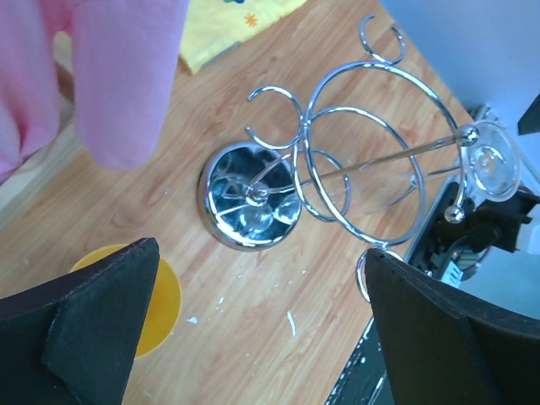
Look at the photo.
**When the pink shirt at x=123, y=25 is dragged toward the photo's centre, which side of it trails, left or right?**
Left

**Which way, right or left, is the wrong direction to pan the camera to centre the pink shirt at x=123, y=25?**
Right

